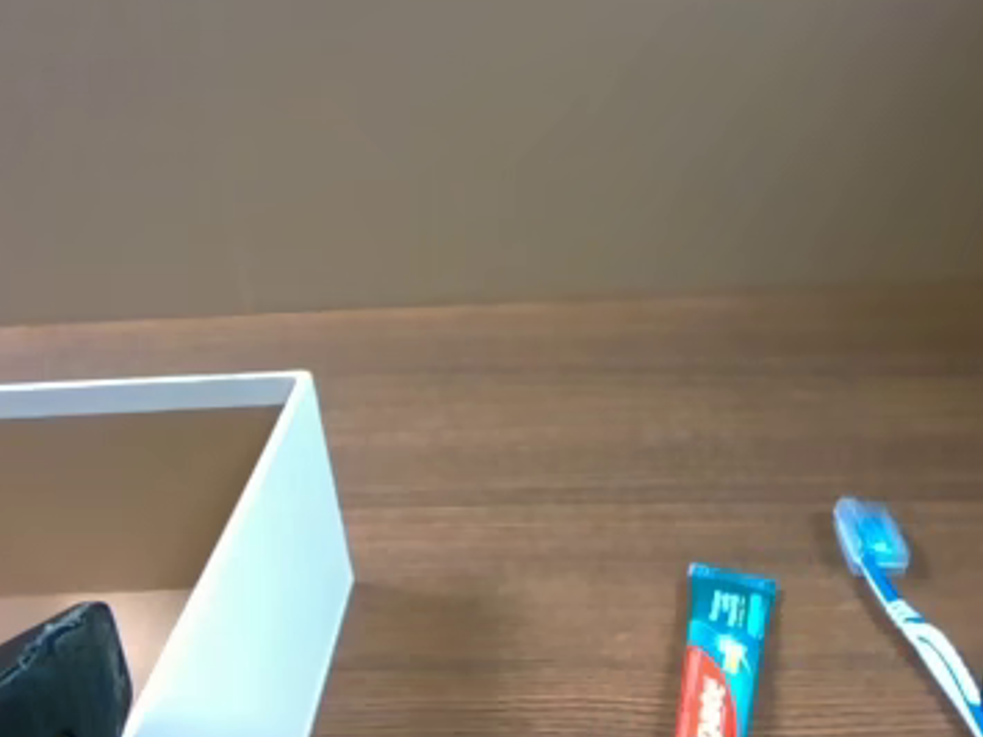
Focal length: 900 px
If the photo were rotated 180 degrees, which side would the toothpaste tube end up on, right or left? left
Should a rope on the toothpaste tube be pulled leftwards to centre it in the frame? yes
